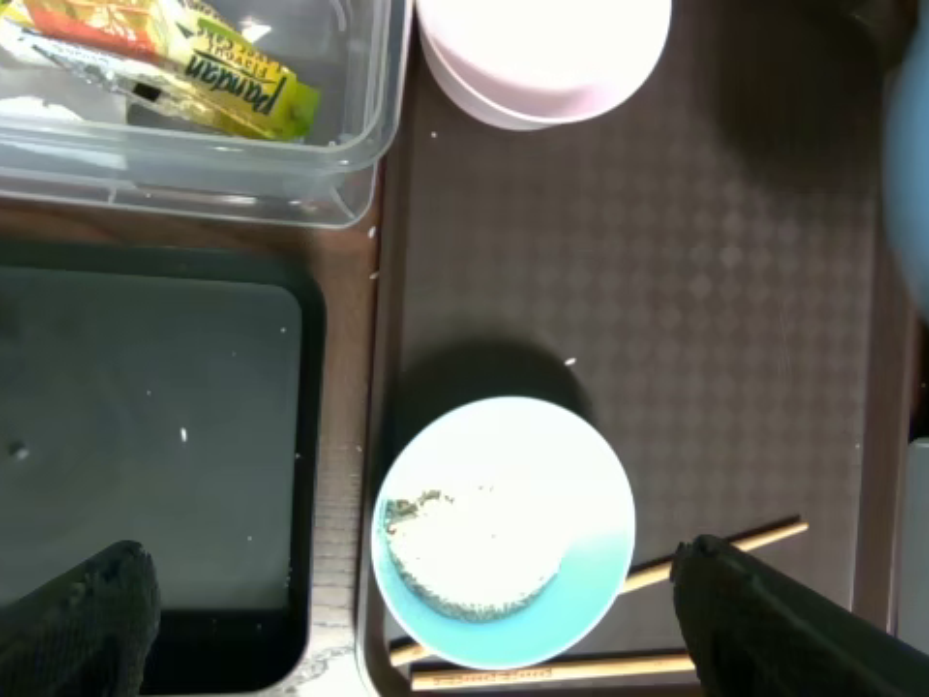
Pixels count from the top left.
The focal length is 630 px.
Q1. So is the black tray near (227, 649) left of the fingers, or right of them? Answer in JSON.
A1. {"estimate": "left"}

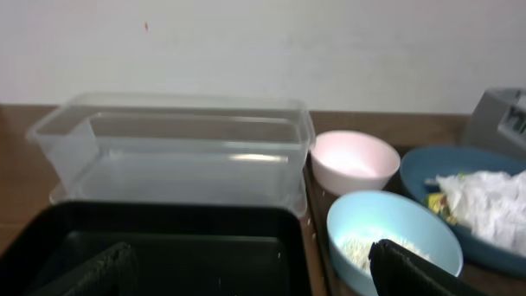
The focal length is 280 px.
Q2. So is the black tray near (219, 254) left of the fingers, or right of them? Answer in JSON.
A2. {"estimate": "left"}

